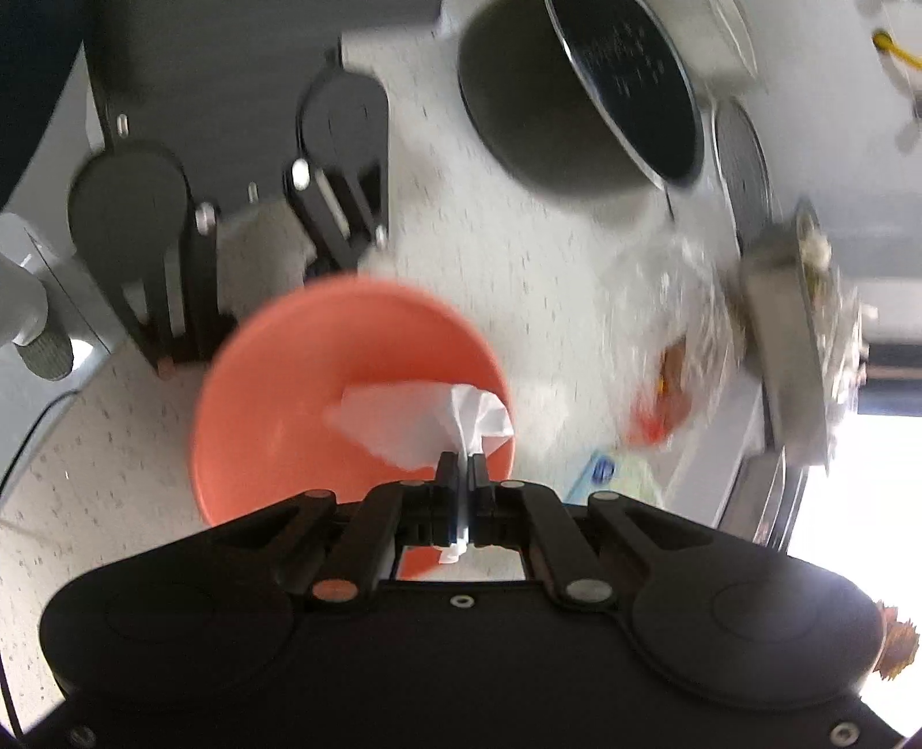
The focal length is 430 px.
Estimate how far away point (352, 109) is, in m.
0.142
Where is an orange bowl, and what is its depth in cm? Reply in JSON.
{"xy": [264, 443], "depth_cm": 17.6}
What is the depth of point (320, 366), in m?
0.184
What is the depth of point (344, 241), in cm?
17.6
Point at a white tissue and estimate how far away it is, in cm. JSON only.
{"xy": [404, 422], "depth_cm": 15.8}
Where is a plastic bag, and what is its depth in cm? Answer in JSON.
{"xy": [670, 350], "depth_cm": 41.3}
